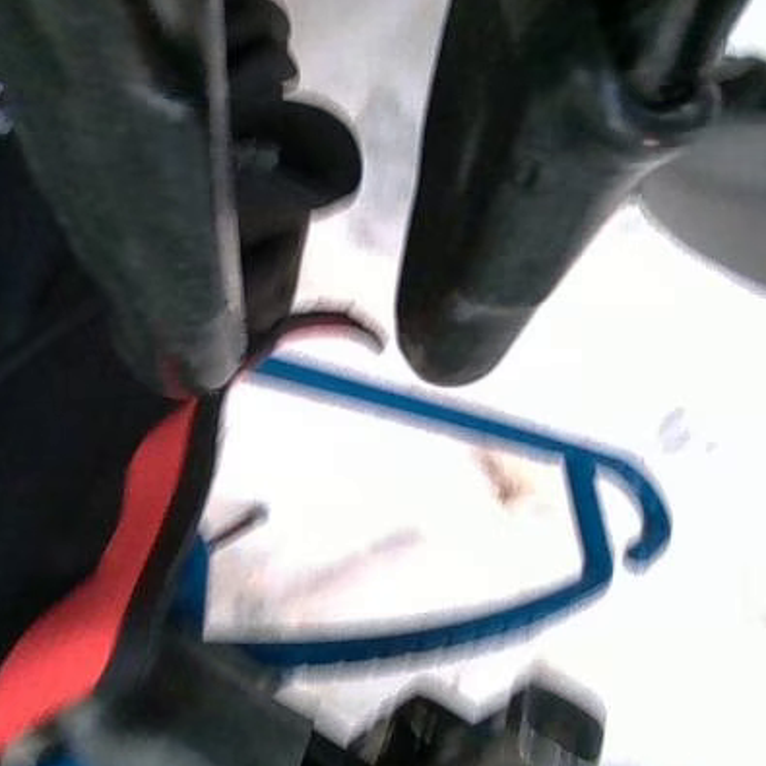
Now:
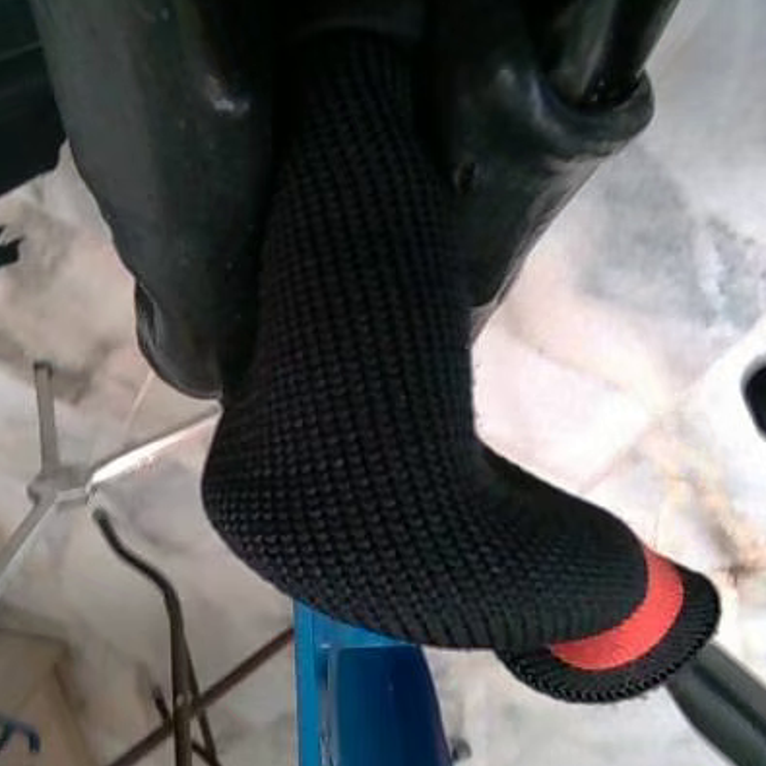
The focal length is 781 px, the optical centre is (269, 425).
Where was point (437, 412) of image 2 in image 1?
on the gripper
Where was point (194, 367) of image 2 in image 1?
on the gripper
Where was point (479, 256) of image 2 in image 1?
on the gripper
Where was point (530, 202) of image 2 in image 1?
on the gripper
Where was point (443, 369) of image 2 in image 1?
on the gripper
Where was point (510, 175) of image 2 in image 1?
on the gripper
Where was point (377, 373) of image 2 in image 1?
moved
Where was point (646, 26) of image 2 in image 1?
on the gripper
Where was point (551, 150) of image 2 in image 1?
on the gripper
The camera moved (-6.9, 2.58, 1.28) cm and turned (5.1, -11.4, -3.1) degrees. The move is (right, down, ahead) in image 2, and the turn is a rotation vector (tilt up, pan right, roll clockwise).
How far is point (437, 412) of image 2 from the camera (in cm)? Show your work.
In image 1: it moves with the camera, so can't triangulate
Depth by eye ≈ 5.5 cm
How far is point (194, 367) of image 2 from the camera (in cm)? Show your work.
In image 1: it moves with the camera, so can't triangulate
Depth by eye ≈ 7.5 cm
